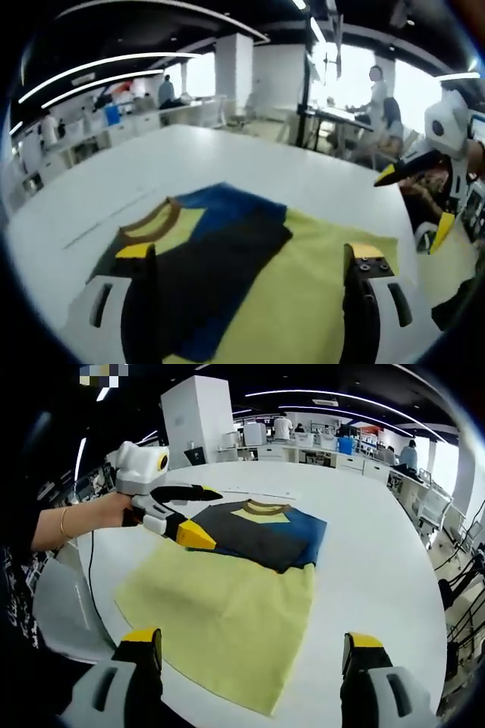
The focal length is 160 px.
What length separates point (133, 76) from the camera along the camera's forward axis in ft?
13.059

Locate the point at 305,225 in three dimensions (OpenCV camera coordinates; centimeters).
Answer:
(9.4, 7.7, 24.9)

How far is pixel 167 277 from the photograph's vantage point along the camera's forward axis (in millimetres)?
157

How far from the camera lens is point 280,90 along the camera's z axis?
13.097 feet

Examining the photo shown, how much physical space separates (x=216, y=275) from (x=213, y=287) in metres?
0.016

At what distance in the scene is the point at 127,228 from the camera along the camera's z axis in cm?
21.3

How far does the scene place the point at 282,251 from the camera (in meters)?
0.207

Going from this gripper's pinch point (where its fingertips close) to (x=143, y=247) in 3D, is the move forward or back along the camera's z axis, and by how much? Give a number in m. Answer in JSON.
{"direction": "back", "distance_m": 0.040}

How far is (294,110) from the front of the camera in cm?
180.8

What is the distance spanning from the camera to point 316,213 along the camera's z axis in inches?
10.78

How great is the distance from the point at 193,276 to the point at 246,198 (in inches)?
6.63

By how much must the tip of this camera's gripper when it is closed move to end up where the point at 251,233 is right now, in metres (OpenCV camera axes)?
(0.007, 0.031, 0.108)

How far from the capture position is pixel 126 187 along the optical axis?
12.78 inches

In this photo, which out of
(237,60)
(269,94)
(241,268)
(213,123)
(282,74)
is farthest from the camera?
(269,94)

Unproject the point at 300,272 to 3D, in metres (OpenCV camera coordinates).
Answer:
(0.067, 0.122, 0.175)

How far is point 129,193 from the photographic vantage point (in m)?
0.304

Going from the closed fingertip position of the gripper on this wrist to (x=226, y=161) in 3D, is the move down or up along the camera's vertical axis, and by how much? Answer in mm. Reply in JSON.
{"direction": "up", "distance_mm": 97}

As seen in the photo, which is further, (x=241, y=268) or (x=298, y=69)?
(x=298, y=69)

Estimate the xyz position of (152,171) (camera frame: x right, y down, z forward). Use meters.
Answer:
(-0.272, -0.018, 0.396)

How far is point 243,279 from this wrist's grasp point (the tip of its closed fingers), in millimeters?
84

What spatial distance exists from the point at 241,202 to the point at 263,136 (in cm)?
307.6

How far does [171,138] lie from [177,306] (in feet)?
2.224

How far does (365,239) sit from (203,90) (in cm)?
563.7

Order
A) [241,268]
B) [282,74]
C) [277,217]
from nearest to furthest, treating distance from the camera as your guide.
[241,268]
[277,217]
[282,74]

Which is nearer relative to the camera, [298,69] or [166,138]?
[166,138]

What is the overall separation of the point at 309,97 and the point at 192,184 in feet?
2.290

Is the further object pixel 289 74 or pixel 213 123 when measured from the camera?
pixel 289 74
